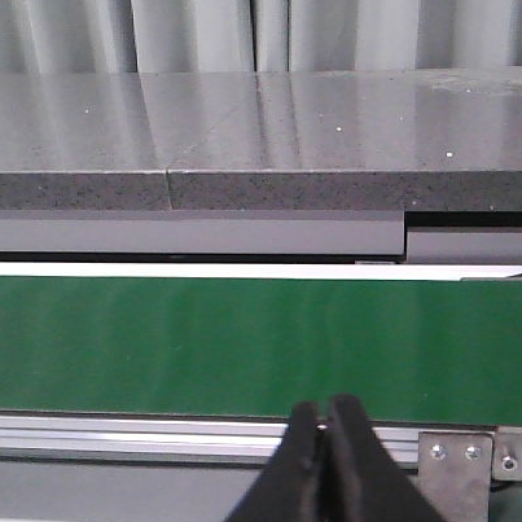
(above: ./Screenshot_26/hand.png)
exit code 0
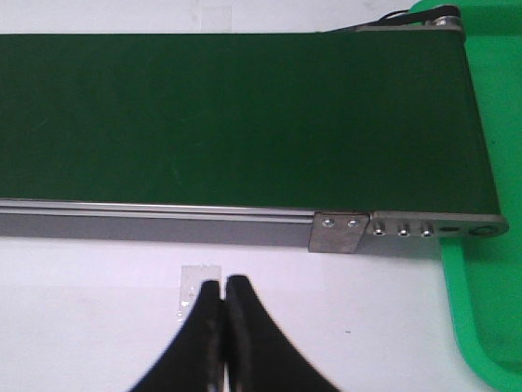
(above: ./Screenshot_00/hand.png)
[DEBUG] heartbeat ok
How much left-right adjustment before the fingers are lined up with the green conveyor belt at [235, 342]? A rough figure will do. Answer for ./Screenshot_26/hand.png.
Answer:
Something like 53 millimetres to the left.
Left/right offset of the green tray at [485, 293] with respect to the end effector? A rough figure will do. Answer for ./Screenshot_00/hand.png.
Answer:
It's 178 millimetres to the right.
